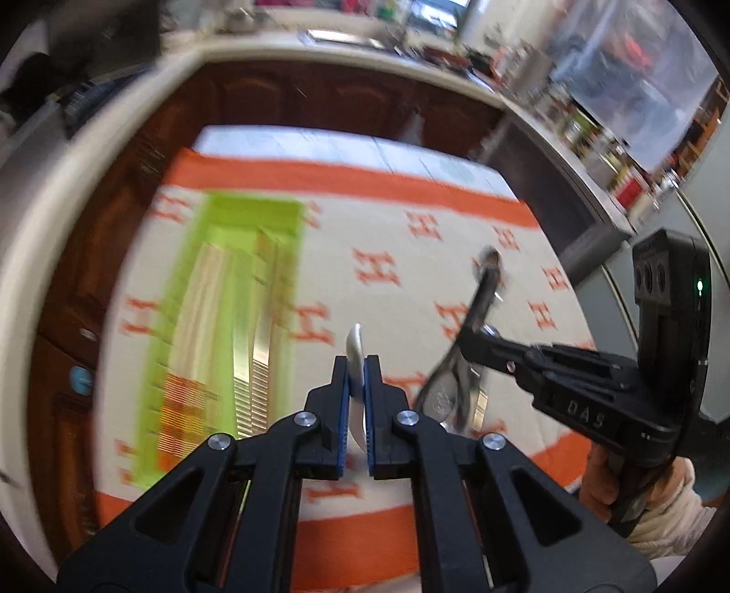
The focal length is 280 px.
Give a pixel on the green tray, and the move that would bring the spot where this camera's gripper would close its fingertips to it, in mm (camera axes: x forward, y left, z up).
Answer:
(179, 291), offset (97, 167, 31)

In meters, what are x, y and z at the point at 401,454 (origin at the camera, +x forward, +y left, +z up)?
(0.069, -0.012, -0.047)

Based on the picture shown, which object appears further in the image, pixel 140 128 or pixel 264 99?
pixel 264 99

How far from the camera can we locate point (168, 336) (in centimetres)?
20.7

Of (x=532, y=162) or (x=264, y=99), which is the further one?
(x=532, y=162)

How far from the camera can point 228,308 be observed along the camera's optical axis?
25.5cm

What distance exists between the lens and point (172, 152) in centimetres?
51.8

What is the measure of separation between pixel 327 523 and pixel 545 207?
38.09 inches

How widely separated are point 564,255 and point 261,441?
2.983 feet

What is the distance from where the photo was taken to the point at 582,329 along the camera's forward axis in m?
0.371

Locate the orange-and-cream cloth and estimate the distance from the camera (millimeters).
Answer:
(402, 301), 312 millimeters

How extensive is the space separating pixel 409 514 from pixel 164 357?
259mm

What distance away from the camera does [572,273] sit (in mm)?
672

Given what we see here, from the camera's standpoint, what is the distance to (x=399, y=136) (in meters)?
0.919

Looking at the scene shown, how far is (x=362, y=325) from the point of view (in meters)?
0.284

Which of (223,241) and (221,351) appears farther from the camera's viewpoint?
(223,241)

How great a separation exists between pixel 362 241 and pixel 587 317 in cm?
73.8

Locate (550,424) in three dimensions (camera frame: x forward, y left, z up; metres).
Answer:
(0.266, -0.248, -0.176)

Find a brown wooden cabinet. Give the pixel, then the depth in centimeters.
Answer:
(320,101), 75.0 centimeters

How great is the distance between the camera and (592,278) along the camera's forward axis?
610mm

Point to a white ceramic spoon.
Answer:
(354, 347)
